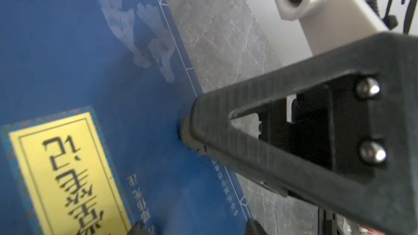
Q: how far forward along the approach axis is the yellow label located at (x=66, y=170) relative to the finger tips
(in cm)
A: 0.6 cm
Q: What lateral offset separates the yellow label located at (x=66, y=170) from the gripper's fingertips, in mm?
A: Left by 51 mm
